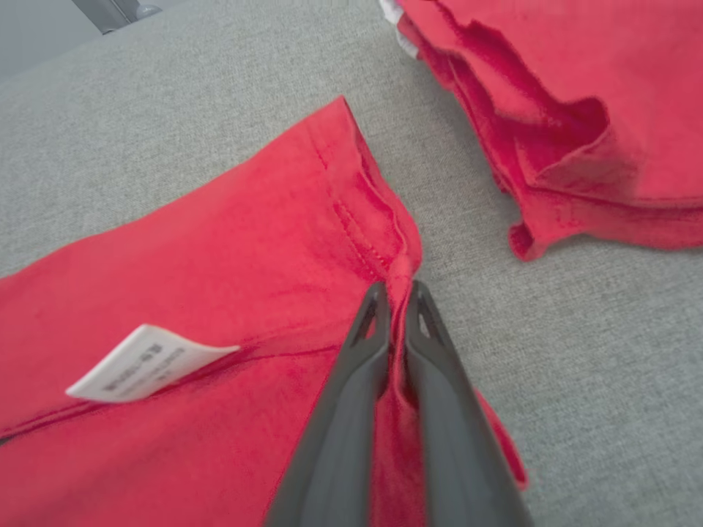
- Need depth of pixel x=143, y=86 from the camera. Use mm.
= 219
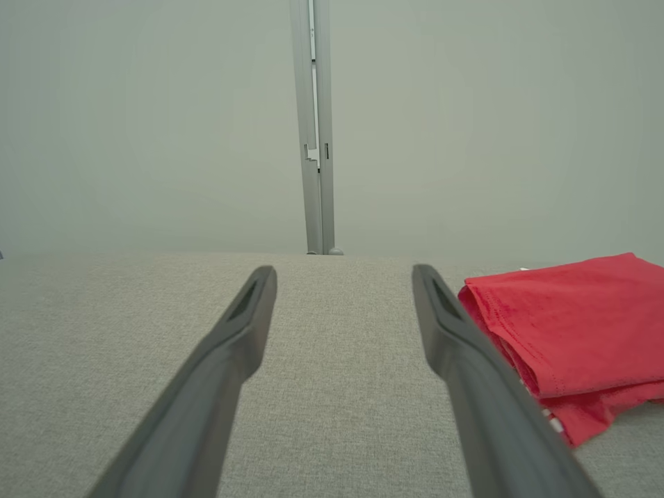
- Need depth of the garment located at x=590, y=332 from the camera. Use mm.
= 270
